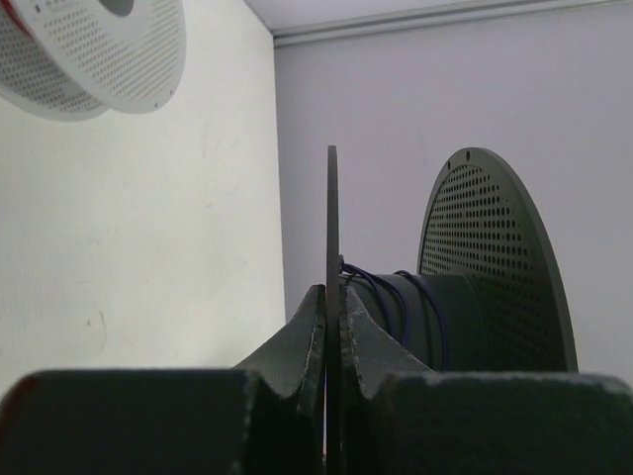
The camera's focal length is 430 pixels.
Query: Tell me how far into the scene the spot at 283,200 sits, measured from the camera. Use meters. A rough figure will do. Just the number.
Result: 0.88
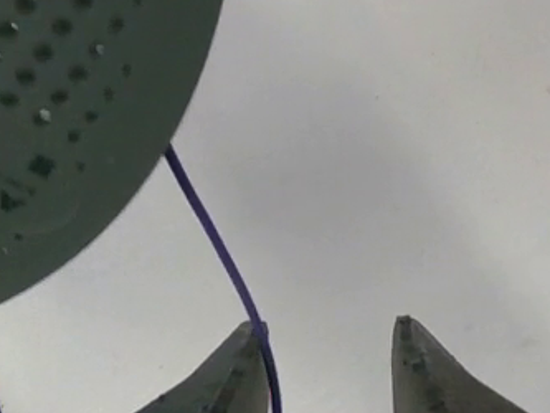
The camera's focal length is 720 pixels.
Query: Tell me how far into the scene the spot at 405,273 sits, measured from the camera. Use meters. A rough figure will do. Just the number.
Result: 0.31
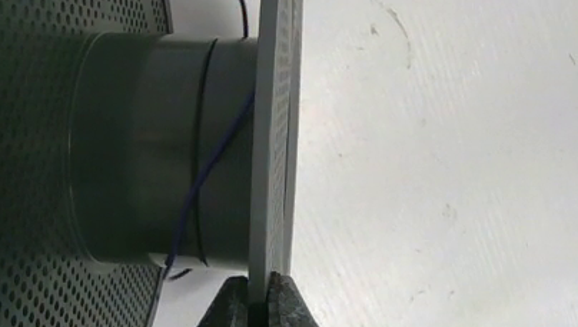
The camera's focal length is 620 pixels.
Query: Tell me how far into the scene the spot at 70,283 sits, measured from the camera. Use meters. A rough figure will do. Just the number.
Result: 0.17
